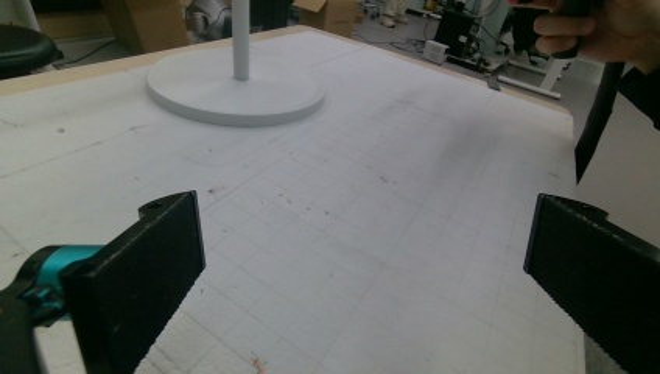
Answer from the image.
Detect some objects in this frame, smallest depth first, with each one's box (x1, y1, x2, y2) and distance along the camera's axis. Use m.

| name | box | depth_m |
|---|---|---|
| white round stand | [148, 48, 325, 126] | 0.377 |
| cardboard box | [101, 0, 190, 53] | 1.866 |
| cardboard box | [36, 11, 114, 39] | 2.131 |

